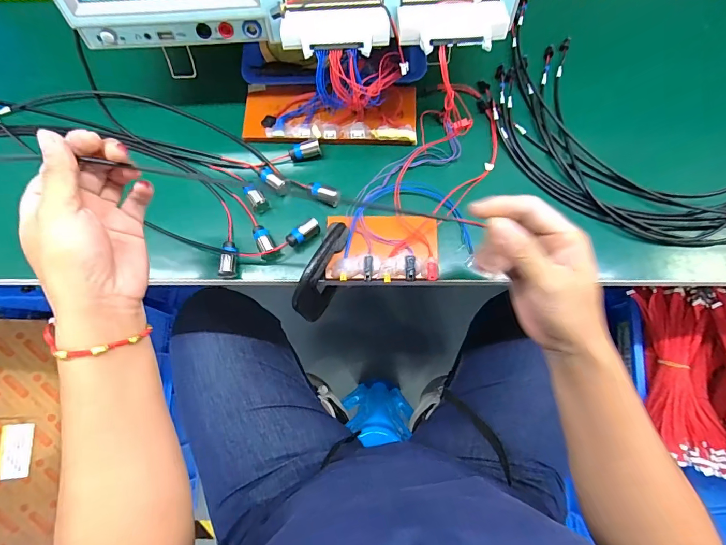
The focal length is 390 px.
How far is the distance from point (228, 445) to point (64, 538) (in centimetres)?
24.0

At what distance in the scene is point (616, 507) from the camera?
0.323m

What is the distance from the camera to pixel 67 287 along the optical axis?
0.842ft

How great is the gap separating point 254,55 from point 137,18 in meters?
0.130

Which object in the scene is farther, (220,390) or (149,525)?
(220,390)

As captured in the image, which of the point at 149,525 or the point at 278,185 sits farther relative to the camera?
the point at 278,185

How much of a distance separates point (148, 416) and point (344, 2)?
1.274 feet

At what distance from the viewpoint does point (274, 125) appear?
44.4 centimetres

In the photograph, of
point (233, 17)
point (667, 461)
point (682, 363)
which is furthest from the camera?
point (682, 363)

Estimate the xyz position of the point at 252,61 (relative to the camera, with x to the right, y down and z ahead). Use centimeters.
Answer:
(-13.2, -25.2, 46.3)

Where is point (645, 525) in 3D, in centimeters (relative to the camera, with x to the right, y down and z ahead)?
(22.7, 20.3, 31.1)

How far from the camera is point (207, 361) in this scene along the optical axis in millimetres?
541

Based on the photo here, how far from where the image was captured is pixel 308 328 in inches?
41.28

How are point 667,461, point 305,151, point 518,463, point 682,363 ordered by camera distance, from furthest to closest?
1. point 682,363
2. point 518,463
3. point 305,151
4. point 667,461

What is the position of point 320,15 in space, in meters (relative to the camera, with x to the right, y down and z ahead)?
(-0.039, -0.231, 0.349)

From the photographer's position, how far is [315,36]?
1.130 ft

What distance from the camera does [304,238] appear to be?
404mm

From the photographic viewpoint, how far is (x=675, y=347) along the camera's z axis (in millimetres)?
557

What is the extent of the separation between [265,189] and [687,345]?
0.620 meters

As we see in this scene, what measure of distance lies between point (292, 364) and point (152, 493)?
324 mm

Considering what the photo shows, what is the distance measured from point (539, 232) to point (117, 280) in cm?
31.3

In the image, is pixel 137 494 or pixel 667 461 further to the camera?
pixel 667 461

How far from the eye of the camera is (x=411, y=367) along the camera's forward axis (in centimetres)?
109.8
